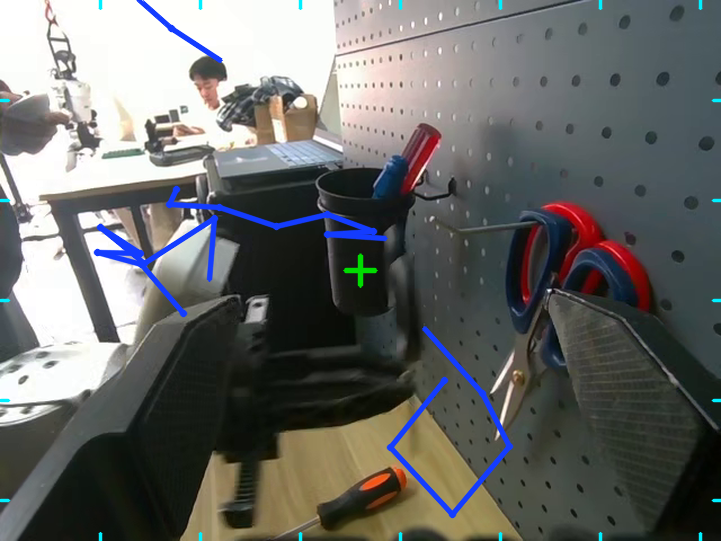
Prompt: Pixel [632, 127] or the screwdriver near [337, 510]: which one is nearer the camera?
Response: Pixel [632, 127]

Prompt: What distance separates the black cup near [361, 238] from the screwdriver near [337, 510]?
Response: 23.5 cm

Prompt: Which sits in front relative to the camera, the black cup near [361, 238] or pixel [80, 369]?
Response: Pixel [80, 369]

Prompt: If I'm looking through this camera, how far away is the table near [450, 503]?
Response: 39.2 cm

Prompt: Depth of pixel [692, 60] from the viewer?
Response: 17.0 cm

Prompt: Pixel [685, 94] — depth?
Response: 17.5 cm

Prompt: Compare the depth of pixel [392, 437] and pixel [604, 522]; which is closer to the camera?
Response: Pixel [604, 522]

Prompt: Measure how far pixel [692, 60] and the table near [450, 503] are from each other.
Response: 36.8 cm

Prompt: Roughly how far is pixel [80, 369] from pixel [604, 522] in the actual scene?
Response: 30.6 cm

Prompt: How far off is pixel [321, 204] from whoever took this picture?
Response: 35.9 cm

